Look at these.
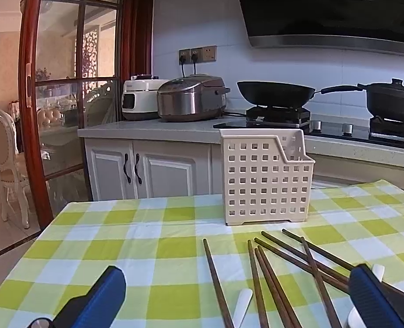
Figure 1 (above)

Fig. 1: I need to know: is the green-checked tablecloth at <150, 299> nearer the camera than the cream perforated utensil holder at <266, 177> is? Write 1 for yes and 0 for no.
1
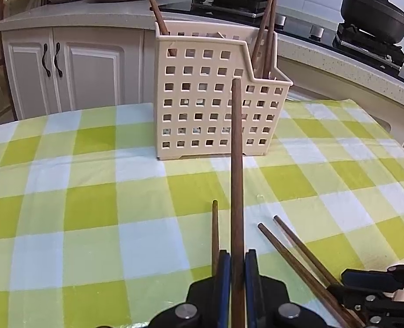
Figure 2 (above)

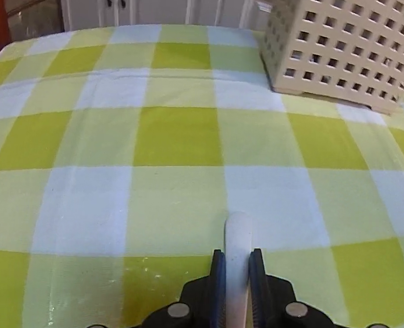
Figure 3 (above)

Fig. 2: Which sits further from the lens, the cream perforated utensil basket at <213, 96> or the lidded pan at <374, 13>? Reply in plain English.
Probably the lidded pan.
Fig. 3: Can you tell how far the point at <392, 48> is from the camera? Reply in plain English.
Its depth is about 0.17 m.
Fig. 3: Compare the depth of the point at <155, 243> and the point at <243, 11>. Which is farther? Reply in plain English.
The point at <243, 11> is further away.
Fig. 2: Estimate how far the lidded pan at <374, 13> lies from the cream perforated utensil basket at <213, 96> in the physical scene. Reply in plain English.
My estimate is 0.65 m.
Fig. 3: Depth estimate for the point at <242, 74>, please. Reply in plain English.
The point at <242, 74> sits about 0.24 m away.
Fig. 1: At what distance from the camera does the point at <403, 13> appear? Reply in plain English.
The camera is 0.74 m from the point at <403, 13>.
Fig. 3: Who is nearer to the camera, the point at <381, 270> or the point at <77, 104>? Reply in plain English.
The point at <381, 270> is closer.
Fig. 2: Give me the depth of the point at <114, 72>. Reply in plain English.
Approximately 0.76 m.
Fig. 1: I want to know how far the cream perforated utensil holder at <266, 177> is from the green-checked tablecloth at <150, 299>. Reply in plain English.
approx 0.25 m
